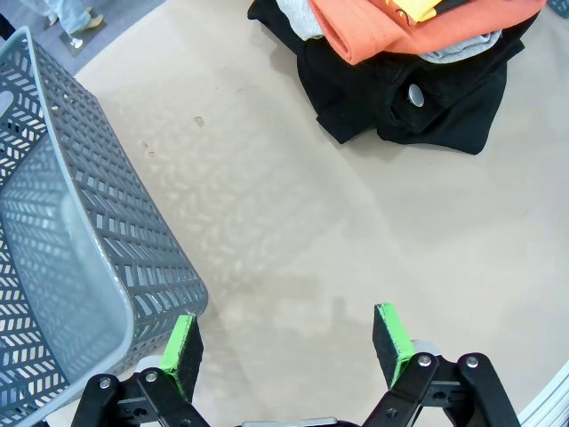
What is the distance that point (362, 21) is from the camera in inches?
5.69

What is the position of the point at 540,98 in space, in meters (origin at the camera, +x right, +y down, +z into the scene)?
(0.269, -0.122, 0.240)

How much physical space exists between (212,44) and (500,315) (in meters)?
0.374

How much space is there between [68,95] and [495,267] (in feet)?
1.278

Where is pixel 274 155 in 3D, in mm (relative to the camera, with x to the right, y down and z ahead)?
(-7, -50, 266)

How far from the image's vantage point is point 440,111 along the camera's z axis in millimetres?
199

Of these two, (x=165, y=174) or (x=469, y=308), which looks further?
(x=165, y=174)

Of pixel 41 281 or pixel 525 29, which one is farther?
pixel 41 281

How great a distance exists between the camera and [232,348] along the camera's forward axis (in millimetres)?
246

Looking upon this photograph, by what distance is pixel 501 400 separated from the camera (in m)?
0.065

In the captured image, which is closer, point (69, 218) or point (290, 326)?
point (290, 326)

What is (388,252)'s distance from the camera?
0.242m

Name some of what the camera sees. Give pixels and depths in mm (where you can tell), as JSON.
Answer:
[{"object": "bottoms", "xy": [436, 120]}, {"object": "white button", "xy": [415, 94], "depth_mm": 189}, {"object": "grey mesh basket", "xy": [81, 250]}]

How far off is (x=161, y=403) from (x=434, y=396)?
0.084 m

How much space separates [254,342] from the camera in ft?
0.803

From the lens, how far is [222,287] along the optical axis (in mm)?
255

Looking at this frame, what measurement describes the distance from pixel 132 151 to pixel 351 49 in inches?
9.12

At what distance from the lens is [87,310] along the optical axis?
0.263 meters
